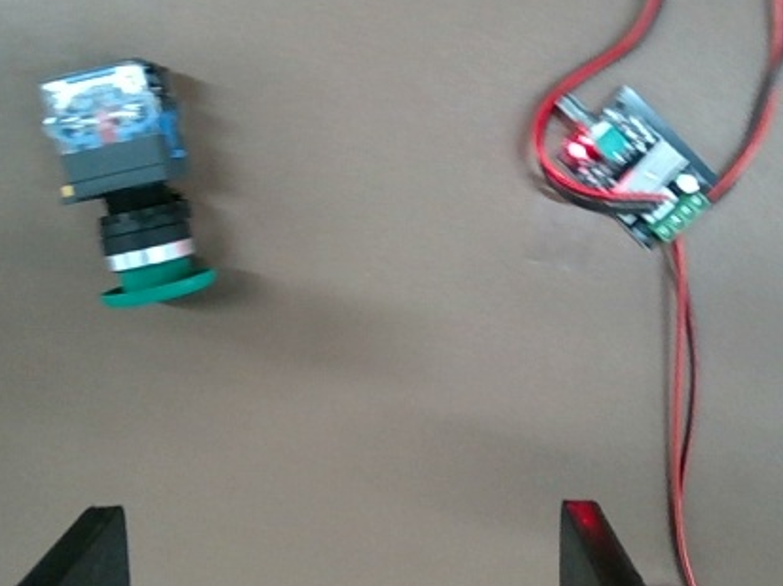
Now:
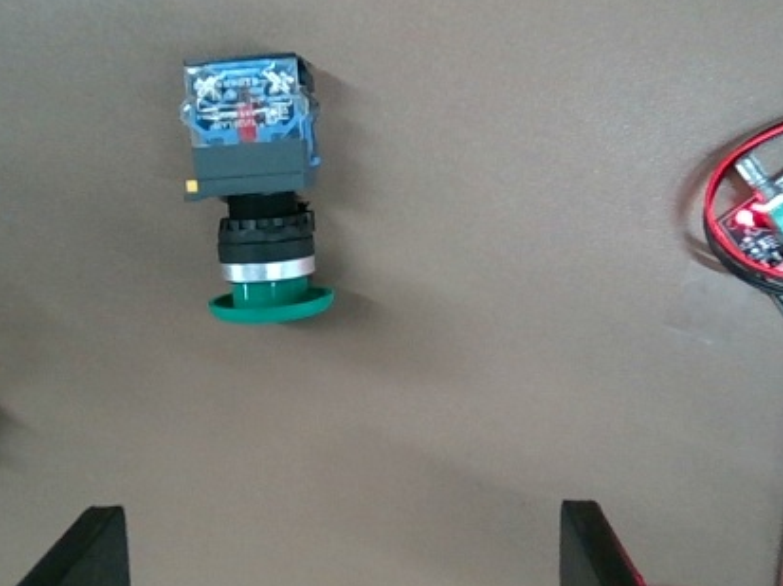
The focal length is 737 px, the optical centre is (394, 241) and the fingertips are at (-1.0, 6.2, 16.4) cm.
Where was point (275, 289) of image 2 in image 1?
[158, 271]
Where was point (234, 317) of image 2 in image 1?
[122, 302]
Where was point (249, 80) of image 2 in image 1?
[102, 88]
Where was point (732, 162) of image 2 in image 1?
[556, 103]
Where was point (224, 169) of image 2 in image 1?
[93, 171]
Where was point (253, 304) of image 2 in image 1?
[138, 287]
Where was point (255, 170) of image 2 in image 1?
[120, 167]
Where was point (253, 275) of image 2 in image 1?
[134, 262]
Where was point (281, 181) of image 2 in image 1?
[145, 173]
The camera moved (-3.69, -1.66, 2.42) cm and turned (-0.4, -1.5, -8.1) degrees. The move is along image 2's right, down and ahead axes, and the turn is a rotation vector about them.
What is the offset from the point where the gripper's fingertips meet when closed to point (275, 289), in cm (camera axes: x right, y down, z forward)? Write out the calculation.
In image 1: (158, 271)
Lens distortion: small
Corrected for the turn = (158, 271) rotated by (0.4, 1.5, 8.1) degrees = (178, 234)
Disparity in x = 178 - 275 = -97 px
Pixels from centre = 178 - 394 = -216 px
Depth = (focal length * move right - pixels from centre * move ahead) / disparity = (737 * (-3.69) - (-216) * 2.42) / (-97) = (-2719.53 - (-522.72)) / (-97) = -2196.81 / (-97) = 22.6 cm
Right of the camera = (x - centre x) * depth / focal length = (275 - 394) * 22.6 / 737 = -3.6 cm
Down from the camera = (y - centre y) * depth / focal length = (289 - 241) * 22.6 / 737 = 1.5 cm
Offset = (right, down, depth) - fingertips = (-3.6, 1.5, 22.6) - (-1.0, 6.2, 16.4) = (-2.6, -4.7, 6.2) cm
Would closing now pinch that exact spot? no
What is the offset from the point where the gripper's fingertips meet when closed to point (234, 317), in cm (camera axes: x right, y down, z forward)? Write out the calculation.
In image 1: (122, 302)
Lens distortion: small
Corrected for the turn = (122, 302) rotated by (0.4, 1.5, 8.1) degrees = (138, 259)
Disparity in x = 138 - 234 = -96 px
Pixels from centre = 138 - 394 = -256 px
Depth = (focal length * move right - pixels from centre * move ahead) / disparity = (737 * (-3.69) - (-256) * 2.42) / (-96) = (-2719.53 - (-619.52)) / (-96) = -2100.01 / (-96) = 21.9 cm
Right of the camera = (x - centre x) * depth / focal length = (234 - 394) * 21.9 / 737 = -4.8 cm
Down from the camera = (y - centre y) * depth / focal length = (317 - 241) * 21.9 / 737 = 2.3 cm
Offset = (right, down, depth) - fingertips = (-4.8, 2.3, 21.9) - (-1.0, 6.2, 16.4) = (-3.8, -3.9, 5.5) cm
Would closing now pinch that exact spot? no
